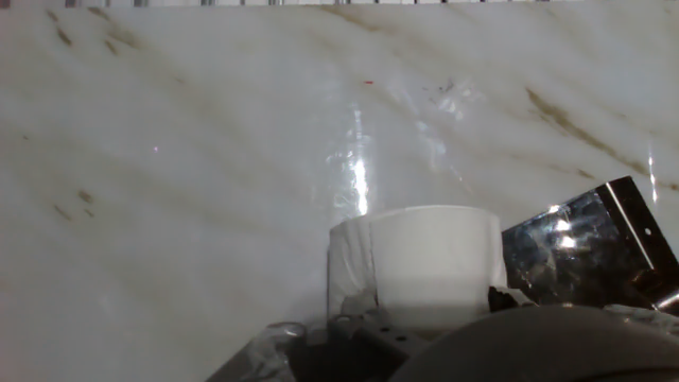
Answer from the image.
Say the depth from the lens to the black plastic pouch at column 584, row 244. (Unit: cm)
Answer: 30.6 centimetres
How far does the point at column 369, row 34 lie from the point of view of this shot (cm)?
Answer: 32.3 centimetres
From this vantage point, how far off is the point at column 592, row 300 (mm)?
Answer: 302 millimetres
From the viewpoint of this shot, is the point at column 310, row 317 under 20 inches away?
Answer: yes
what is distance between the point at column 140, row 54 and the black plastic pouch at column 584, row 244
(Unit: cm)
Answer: 31.2 centimetres
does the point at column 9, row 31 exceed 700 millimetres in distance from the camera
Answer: no
